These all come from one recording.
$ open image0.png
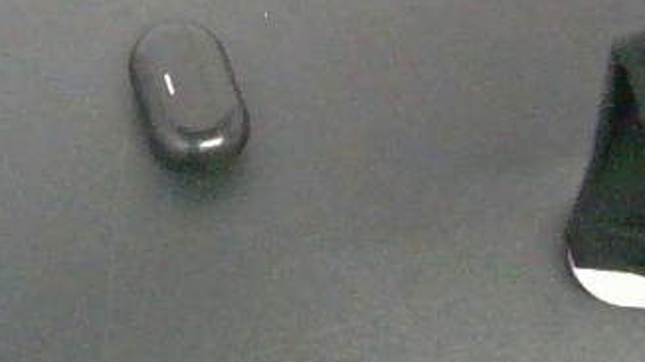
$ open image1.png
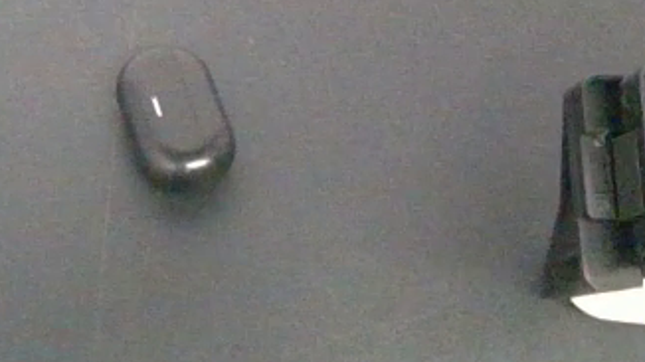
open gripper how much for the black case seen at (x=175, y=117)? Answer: roughly 3.9 cm
